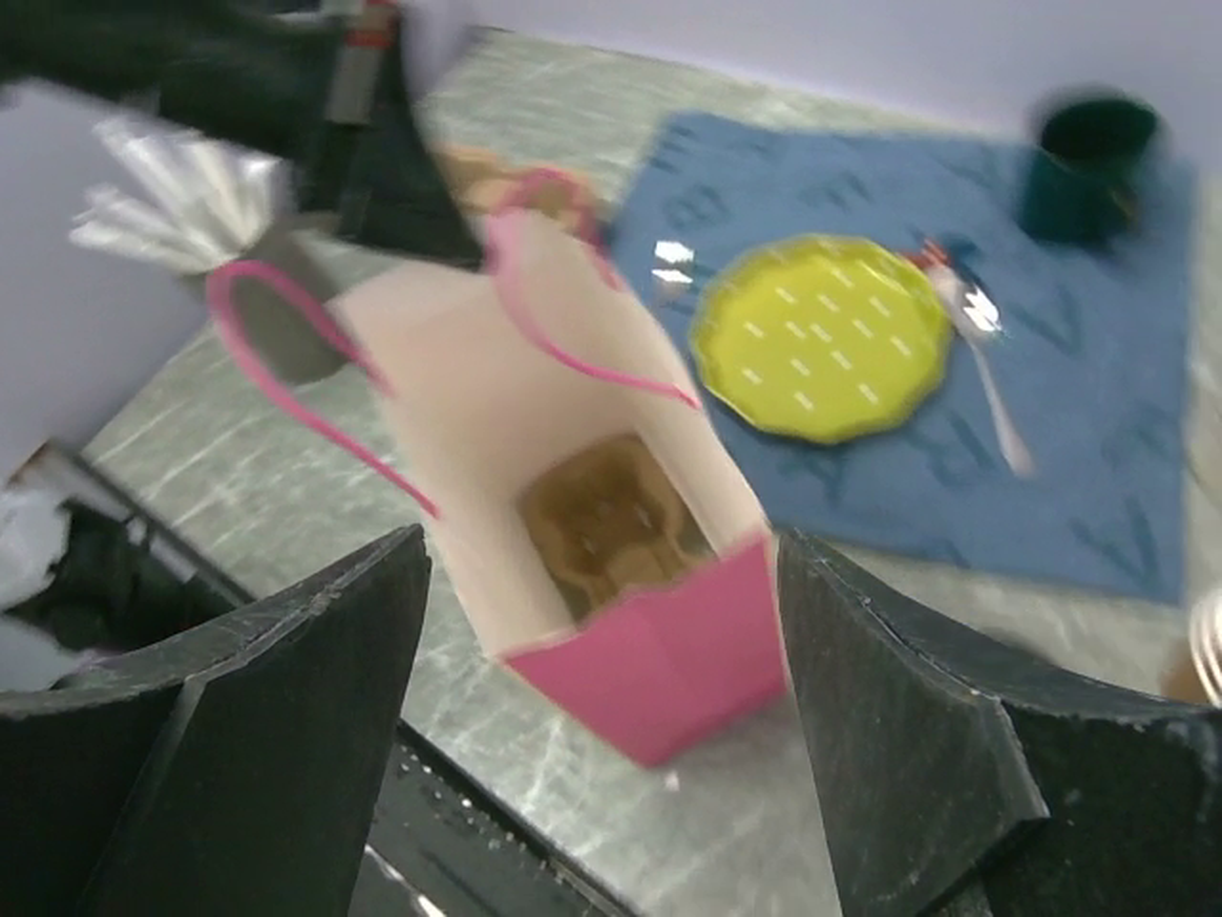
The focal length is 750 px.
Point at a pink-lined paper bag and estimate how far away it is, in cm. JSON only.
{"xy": [600, 530], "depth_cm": 53.7}
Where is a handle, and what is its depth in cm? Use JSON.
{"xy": [294, 295], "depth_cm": 63.0}
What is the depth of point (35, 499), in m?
0.50
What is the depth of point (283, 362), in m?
0.70
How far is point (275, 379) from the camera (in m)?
0.73
